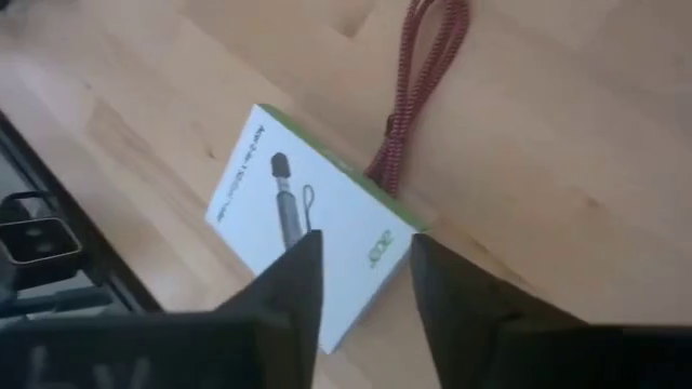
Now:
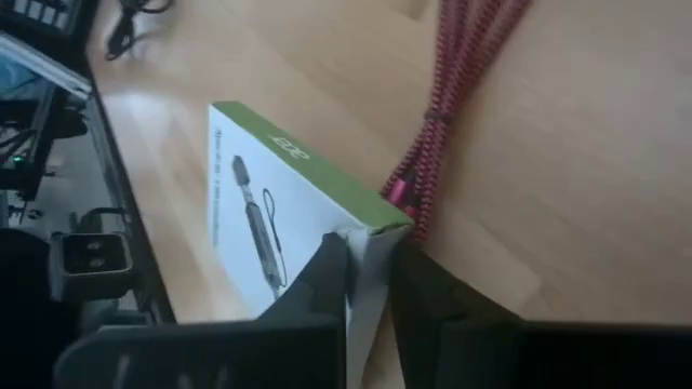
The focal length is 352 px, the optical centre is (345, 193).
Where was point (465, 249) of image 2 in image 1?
[394, 199]
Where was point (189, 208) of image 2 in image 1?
[139, 185]
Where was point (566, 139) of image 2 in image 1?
[448, 131]
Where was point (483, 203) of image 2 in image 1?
[404, 170]
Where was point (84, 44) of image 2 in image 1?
out of view
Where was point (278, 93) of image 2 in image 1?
[228, 82]
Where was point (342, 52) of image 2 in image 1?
[288, 54]
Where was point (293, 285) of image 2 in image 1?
on the gripper
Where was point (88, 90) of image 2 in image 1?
out of view
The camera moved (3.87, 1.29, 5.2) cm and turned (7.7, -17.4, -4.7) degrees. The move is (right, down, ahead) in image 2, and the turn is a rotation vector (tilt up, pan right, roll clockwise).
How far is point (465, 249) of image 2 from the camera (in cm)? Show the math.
In image 1: (394, 199)
Lens distortion: small
Corrected for the turn = (394, 199) rotated by (-7.7, 17.4, 4.7) degrees = (510, 259)
Disparity in x = 510 − 465 = 45 px
Pixels from centre = 510 − 345 = 165 px
Depth = (focal length × move right − pixels from centre × move ahead) ÷ disparity = (352 × 3.87 − 165 × 5.2) ÷ 45 = (1362.24 − 858) ÷ 45 = 504.24 ÷ 45 = 11.2 cm
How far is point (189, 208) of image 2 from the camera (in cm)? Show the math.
In image 1: (139, 185)
Lens distortion: small
Corrected for the turn = (139, 185) rotated by (-7.7, 17.4, 4.7) degrees = (263, 220)
Disparity in x = 263 − 189 = 74 px
Pixels from centre = 263 − 345 = -82 px
Depth = (focal length × move right − pixels from centre × move ahead) ÷ disparity = (352 × 3.87 − (-82) × 5.2) ÷ 74 = (1362.24 − (-426.4)) ÷ 74 = 1788.64 ÷ 74 = 24.2 cm
